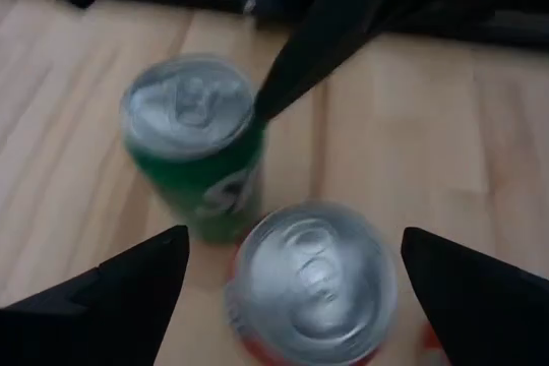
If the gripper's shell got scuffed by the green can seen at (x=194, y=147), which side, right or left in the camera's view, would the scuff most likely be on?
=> left
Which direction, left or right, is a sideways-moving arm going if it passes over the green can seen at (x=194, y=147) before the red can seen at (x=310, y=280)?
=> right
